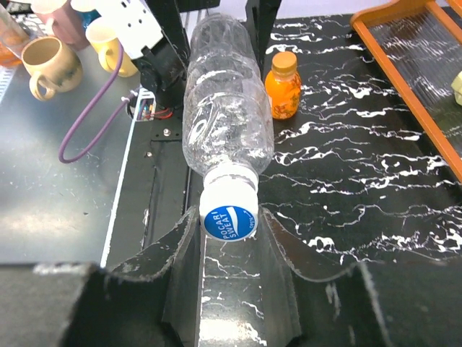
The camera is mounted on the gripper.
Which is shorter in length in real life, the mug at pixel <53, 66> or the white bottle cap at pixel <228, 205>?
the white bottle cap
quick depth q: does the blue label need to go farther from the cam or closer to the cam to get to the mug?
farther
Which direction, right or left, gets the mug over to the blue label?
right
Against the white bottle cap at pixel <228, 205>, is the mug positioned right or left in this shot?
left
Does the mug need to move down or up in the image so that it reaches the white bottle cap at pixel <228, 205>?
down
